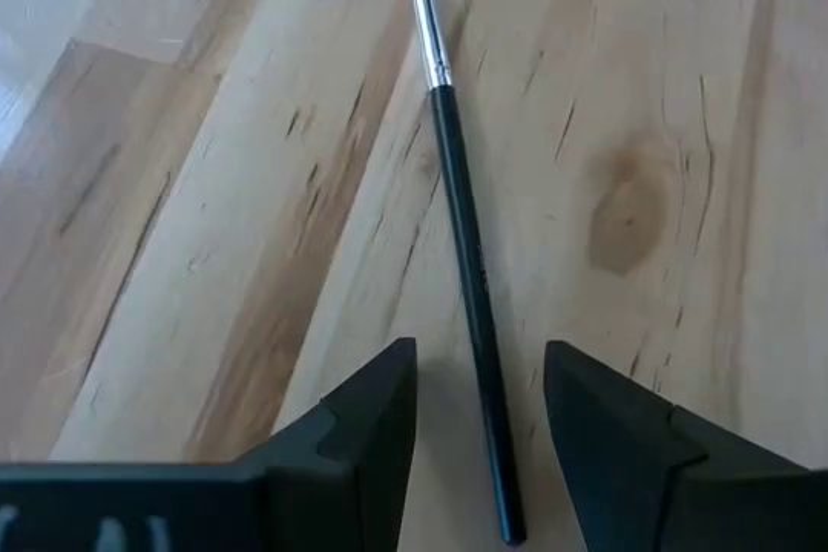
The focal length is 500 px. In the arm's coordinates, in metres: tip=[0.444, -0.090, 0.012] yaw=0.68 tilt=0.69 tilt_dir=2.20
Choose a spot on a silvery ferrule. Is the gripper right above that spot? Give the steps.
Silvery ferrule: at (433, 46)
Spot straight below the gripper: (489, 367)
Offset right in the picture ≈ -0.014 m
Offset up in the picture ≈ 0.083 m
Picture right, in the arm's axes = (cos(yaw), sin(yaw)) = (cos(0.68), sin(0.68)) = (0.778, 0.629)
Picture up, in the arm's axes = (-sin(yaw), cos(yaw)) = (-0.629, 0.778)
Move = offset right × picture right + offset up × picture up = -0.014 × (0.778, 0.629) + 0.083 × (-0.629, 0.778) = (-0.063, 0.056) m
Target = tip + move = (0.444, -0.090) + (-0.063, 0.056) = (0.381, -0.034) m
Length of the move = √((-0.063)² + 0.056²) = 0.084 m
Lined up (within 0.02 m)? 0.084 ≥ 0.02, so no
